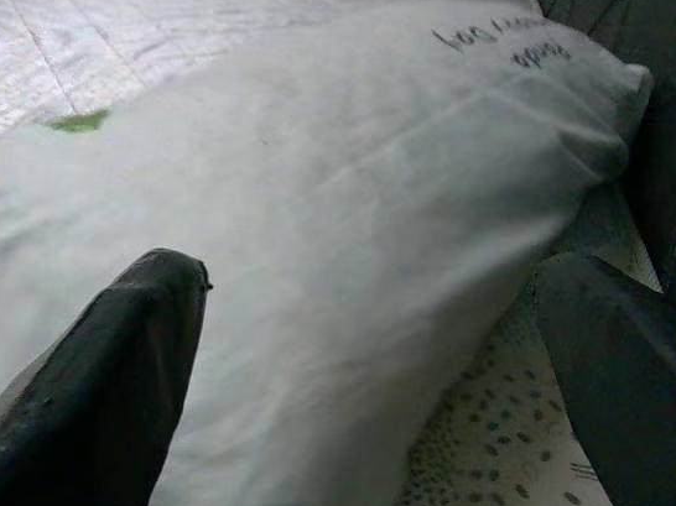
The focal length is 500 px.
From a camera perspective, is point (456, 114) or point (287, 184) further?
point (456, 114)

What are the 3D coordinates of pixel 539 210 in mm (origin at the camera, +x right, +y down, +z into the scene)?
(129, -27, 324)

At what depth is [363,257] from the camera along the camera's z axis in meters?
0.23

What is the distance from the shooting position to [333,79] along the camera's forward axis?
1.026 feet

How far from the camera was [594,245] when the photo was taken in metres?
0.46

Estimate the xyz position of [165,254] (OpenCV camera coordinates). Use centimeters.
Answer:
(-3.2, 0.0, 9.2)

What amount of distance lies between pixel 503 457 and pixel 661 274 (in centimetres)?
23.8

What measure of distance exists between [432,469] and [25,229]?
262 millimetres

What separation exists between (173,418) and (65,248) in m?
0.19

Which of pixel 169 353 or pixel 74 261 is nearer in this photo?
pixel 169 353

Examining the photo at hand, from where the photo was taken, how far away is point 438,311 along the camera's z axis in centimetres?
22.9

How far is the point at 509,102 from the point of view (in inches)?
13.50

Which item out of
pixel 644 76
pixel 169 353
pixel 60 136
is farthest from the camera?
pixel 644 76

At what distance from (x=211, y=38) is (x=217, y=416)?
0.78m

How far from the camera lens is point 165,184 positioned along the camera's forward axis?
0.26 m

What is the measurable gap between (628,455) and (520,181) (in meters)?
0.26

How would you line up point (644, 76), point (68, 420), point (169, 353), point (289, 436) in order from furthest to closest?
1. point (644, 76)
2. point (289, 436)
3. point (169, 353)
4. point (68, 420)

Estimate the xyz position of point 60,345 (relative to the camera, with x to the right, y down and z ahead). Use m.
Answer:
(-0.036, 0.012, 0.065)

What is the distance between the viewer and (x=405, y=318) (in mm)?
220

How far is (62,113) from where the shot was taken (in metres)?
0.60

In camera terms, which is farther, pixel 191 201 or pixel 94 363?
pixel 191 201

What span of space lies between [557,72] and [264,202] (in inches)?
11.54

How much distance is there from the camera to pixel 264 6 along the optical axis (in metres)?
0.98
